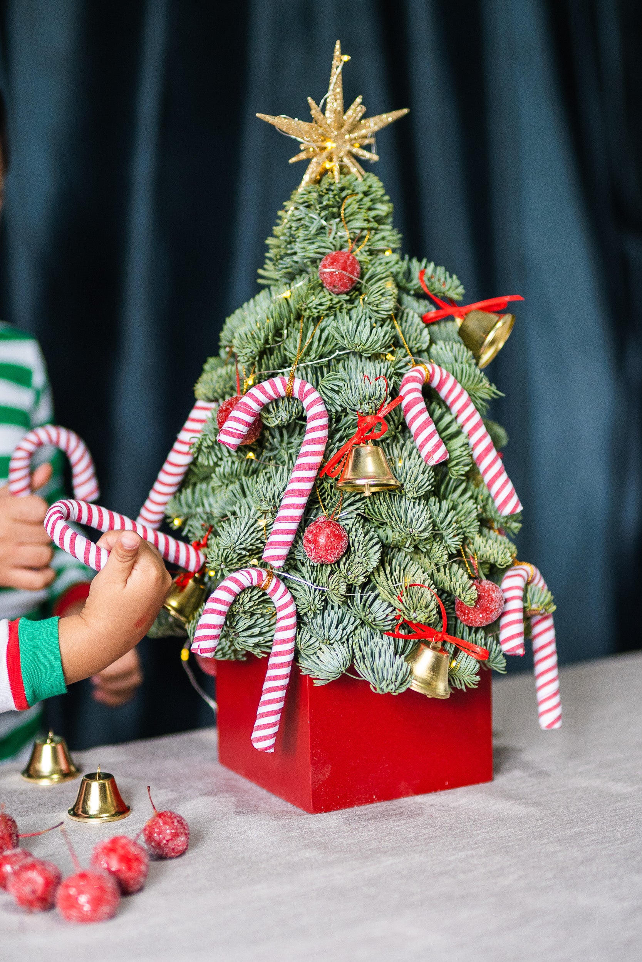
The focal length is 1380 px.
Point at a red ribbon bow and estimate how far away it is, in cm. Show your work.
Position in the image: (361, 434)
Edges: (321, 477), (399, 395)
Apparent size = √((399 − 321)² + (477 − 395)²) = 113 px
Real size ≈ 8.2 cm
Distance = focal length × real size ÷ apparent size = 1380 × 8.2 ÷ 113 = 100.1 cm
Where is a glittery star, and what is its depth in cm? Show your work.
Position in the image: (333, 131)
Edges: (299, 189), (348, 58)
Apparent size = √((348 − 299)² + (189 − 58)²) = 140 px
Real size ≈ 11.0 cm
Distance = focal length × real size ÷ apparent size = 1380 × 11.0 ÷ 140 = 108.4 cm
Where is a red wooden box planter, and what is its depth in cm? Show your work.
Position in the image: (353, 740)
Edges: (218, 730), (492, 749)
Apparent size = √((492 − 218)² + (749 − 730)²) = 275 px
Real size ≈ 20.5 cm
Distance = focal length × real size ÷ apparent size = 1380 × 20.5 ÷ 275 = 102.9 cm
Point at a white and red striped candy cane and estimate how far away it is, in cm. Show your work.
Position in the image: (302, 462)
Edges: (279, 377), (283, 562)
Apparent size = √((283 − 279)² + (562 − 377)²) = 185 px
Real size ≈ 13.3 cm
Distance = focal length × real size ÷ apparent size = 1380 × 13.3 ÷ 185 = 99.2 cm
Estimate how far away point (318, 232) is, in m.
1.067
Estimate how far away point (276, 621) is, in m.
1.015
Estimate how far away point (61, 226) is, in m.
1.421
